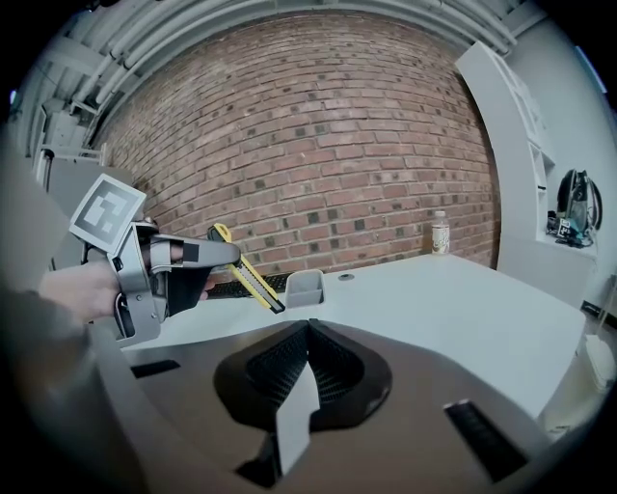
Which object, the spot at column 280, row 214 or the knife at column 248, row 273, has more distance to the camera?
The spot at column 280, row 214.
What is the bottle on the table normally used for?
Holding a drink
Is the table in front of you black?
No, the table is white.
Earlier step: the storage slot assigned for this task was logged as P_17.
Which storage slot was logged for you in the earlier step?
The storage slot logged earlier was P_17.
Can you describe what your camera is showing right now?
A hand-held gripper device with a square black-and-white marker holds a yellow and black cutter near a small grey container on a white table, with a brick wall behind and black gripper jaws holding a thin white piece in the foreground.
